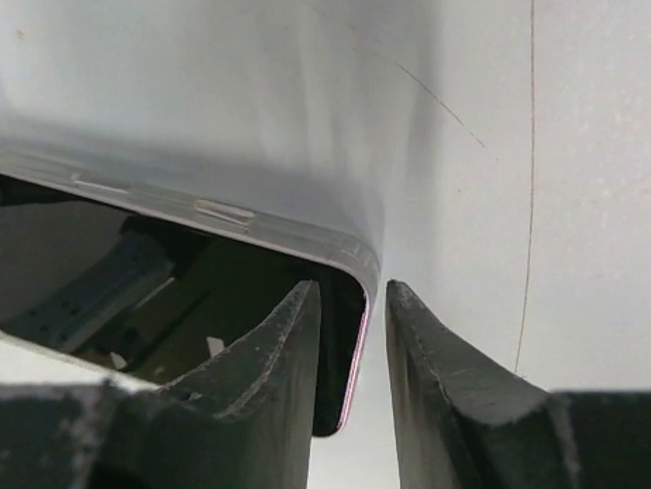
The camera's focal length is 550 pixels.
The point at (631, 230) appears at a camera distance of 16.1 centimeters.
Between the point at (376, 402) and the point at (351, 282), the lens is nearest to the point at (351, 282).
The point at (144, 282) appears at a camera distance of 19.4 centimeters.
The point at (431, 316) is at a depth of 11.3 centimeters.
